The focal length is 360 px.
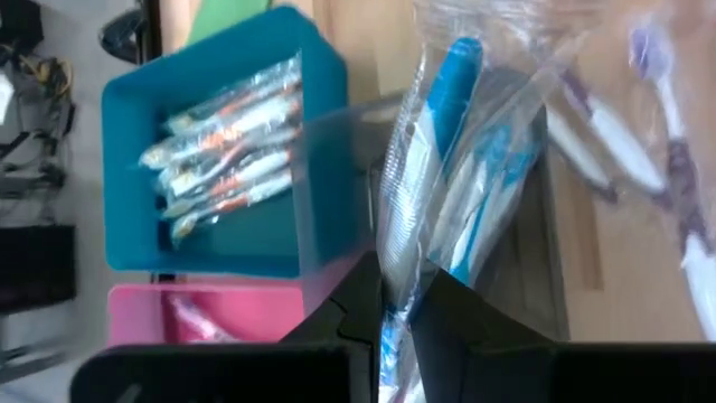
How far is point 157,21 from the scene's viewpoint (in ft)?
1.355

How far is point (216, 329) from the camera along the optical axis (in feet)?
1.153

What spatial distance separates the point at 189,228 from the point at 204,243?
0.069 feet

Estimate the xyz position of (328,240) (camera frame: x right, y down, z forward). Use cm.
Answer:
(-2.1, 2.3, 23.6)

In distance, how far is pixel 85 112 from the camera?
219.4 cm

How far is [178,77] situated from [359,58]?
0.571 ft

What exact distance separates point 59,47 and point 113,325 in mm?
2871

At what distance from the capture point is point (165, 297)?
15.09 inches

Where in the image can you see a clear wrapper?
(431,146)

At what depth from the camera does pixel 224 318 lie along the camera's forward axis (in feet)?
1.181

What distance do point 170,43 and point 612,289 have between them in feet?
1.551

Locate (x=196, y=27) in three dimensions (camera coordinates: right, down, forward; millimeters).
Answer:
(-176, -189, 383)

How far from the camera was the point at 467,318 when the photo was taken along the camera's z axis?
0.219 feet

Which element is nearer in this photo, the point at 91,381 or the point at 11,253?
the point at 91,381

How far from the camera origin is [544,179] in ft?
0.724

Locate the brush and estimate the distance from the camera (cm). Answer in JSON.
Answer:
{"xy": [394, 284], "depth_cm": 8.7}

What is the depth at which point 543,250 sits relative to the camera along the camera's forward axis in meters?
0.222

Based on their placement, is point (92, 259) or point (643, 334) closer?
point (643, 334)

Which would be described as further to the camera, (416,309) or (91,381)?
(416,309)
